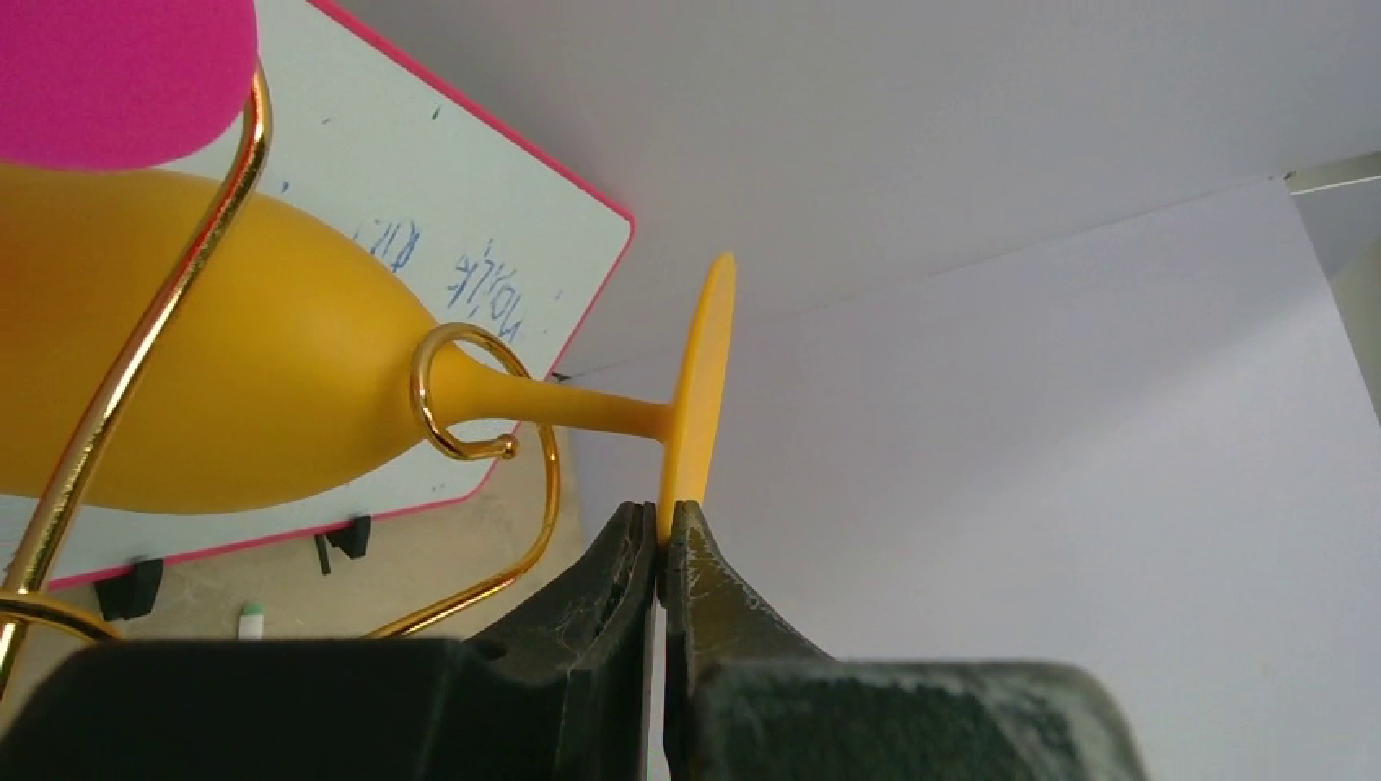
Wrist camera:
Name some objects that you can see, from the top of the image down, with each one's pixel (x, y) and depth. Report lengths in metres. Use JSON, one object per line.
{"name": "whiteboard with pink frame", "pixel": [486, 228], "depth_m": 0.438}
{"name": "black clip", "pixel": [352, 539], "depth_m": 0.497}
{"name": "black clip", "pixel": [132, 594], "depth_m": 0.353}

